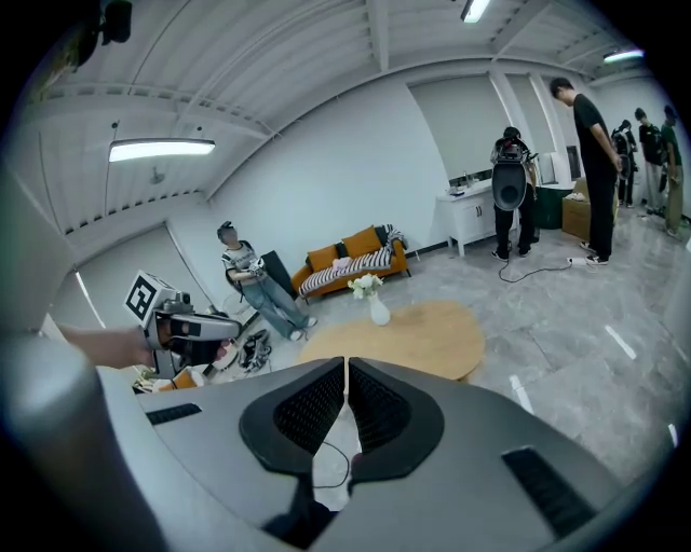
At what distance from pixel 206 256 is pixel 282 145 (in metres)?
2.252

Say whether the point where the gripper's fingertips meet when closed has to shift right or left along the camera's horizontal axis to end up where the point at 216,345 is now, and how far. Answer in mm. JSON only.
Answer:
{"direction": "left", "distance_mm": 211}

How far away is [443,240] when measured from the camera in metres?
2.282

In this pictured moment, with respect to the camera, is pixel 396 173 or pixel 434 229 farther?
pixel 434 229

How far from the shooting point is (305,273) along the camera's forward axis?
2.590m

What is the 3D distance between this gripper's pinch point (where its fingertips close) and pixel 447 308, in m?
0.840

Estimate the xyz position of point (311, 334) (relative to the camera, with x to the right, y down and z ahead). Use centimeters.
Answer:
(-42.1, 66.8, 184.5)

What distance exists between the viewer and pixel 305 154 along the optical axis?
6.679 ft

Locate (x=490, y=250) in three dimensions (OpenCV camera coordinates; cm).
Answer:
(181.7, -35.2, 166.0)

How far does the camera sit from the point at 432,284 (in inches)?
67.17

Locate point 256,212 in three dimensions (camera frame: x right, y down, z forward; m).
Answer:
(-1.600, -1.157, 2.551)

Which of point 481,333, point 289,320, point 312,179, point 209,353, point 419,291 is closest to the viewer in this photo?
point 209,353

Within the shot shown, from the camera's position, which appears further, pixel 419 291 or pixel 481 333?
pixel 419 291

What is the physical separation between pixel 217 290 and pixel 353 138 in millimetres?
3256

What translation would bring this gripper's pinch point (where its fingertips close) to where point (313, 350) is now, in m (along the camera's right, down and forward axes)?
(-0.193, 0.381, 0.810)

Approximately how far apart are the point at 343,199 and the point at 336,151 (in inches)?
28.24

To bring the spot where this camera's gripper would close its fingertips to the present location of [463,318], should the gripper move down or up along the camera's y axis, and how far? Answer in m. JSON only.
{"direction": "down", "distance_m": 0.134}

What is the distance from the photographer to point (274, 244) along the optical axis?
2.767 meters

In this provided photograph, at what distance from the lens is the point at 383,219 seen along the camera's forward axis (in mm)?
2306

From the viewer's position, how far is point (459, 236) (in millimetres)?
1799

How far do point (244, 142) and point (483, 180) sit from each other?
3699mm

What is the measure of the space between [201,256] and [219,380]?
2.032 meters

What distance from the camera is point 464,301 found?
4.159 feet

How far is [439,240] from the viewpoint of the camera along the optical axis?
7.522ft

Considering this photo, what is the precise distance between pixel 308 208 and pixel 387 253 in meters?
1.416

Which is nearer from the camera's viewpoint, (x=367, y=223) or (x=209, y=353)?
(x=209, y=353)

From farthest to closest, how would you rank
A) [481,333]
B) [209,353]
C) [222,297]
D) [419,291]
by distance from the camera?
[222,297]
[419,291]
[481,333]
[209,353]
